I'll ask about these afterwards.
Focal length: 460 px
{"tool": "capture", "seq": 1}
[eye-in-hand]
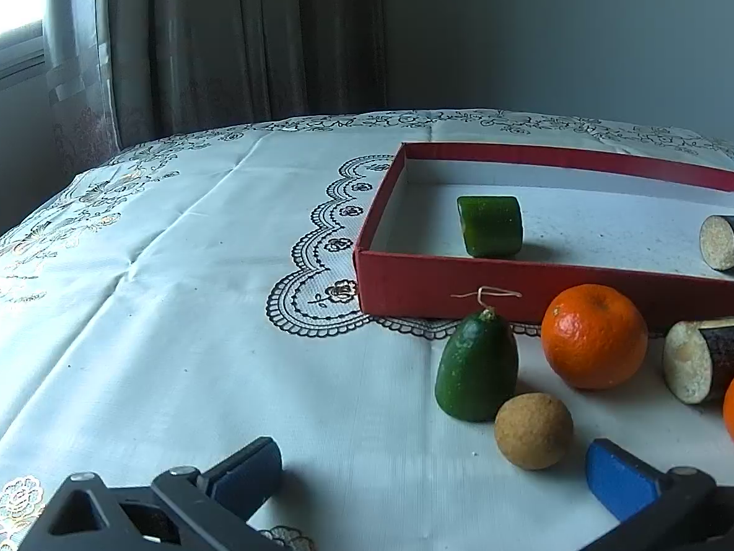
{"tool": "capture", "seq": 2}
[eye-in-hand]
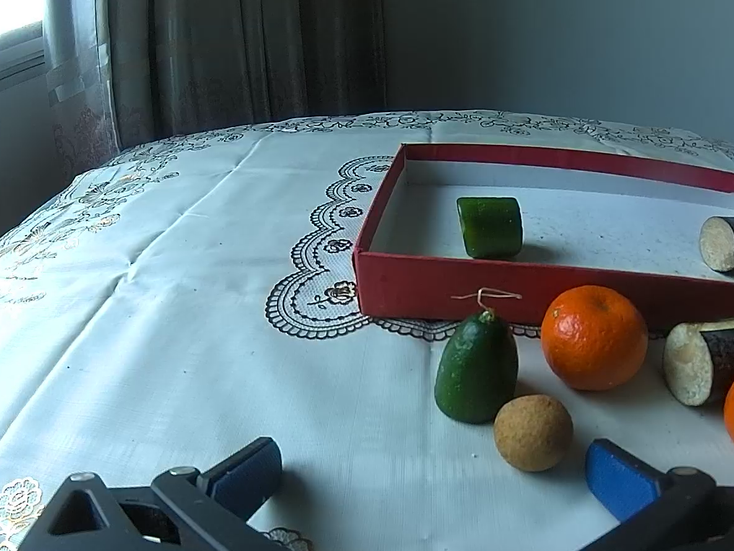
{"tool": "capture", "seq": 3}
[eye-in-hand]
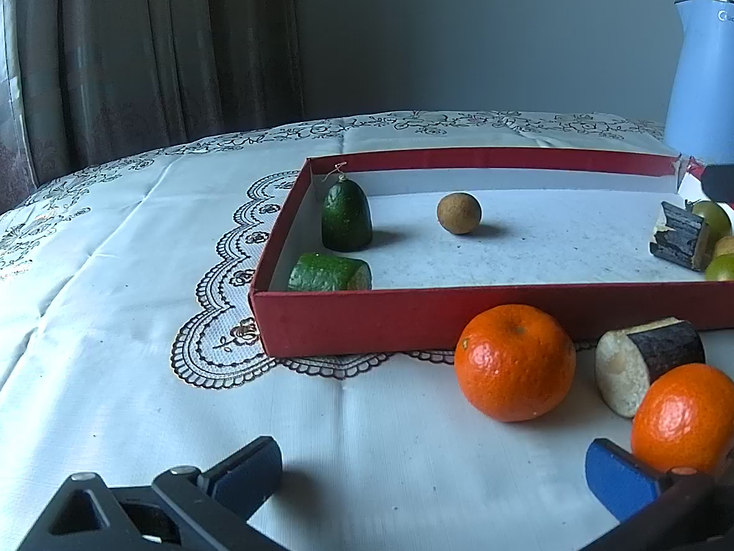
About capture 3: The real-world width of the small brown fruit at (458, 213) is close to 1 inch.
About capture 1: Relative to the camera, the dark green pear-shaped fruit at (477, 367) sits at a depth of 6 inches.
